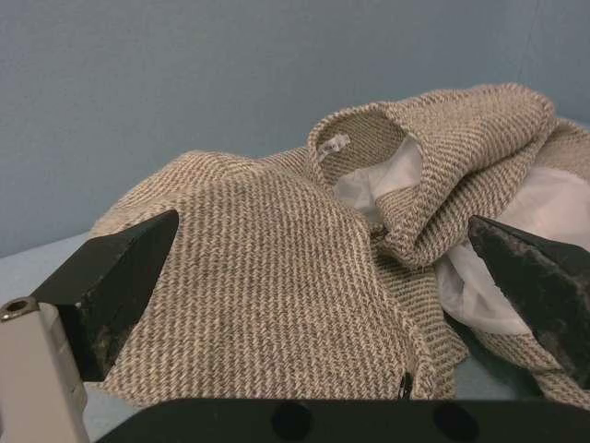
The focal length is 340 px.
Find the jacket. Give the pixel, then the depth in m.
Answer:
(277, 268), 0.173 m

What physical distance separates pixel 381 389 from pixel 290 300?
0.058 meters

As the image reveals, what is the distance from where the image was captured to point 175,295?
0.151 meters

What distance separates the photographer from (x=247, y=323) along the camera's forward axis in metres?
0.159

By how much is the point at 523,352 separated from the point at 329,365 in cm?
9.3

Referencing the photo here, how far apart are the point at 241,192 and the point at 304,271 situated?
0.054 meters

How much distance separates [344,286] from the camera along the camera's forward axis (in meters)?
0.175

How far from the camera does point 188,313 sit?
0.494 ft

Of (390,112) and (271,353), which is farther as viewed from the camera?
(390,112)

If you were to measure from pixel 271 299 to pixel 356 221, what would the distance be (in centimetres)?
6.6

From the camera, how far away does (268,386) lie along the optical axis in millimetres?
150

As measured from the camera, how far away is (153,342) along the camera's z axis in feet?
0.468

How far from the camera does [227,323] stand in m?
0.156

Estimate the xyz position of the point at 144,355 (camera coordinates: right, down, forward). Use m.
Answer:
(-0.061, 0.058, 0.140)

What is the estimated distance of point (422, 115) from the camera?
20.9 centimetres

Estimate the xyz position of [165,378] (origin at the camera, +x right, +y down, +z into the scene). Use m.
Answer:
(-0.051, 0.068, 0.140)
